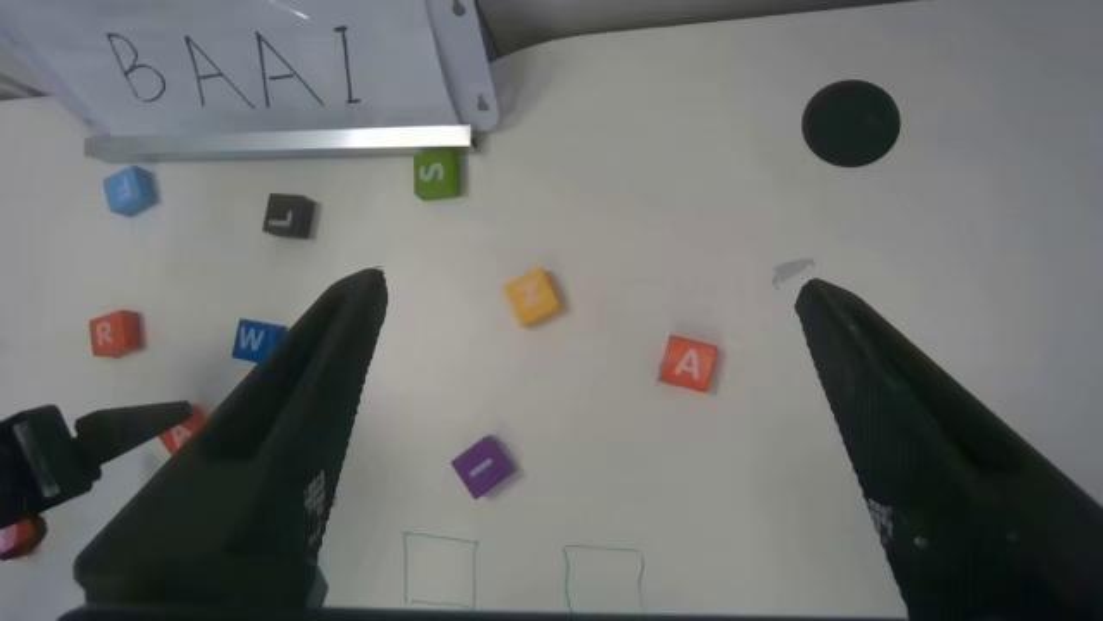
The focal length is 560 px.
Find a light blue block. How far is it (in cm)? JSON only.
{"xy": [126, 190], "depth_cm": 43.9}
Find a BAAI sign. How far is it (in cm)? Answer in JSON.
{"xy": [242, 69], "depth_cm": 37.9}
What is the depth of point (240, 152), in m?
0.428
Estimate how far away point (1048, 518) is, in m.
0.067
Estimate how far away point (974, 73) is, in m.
0.351
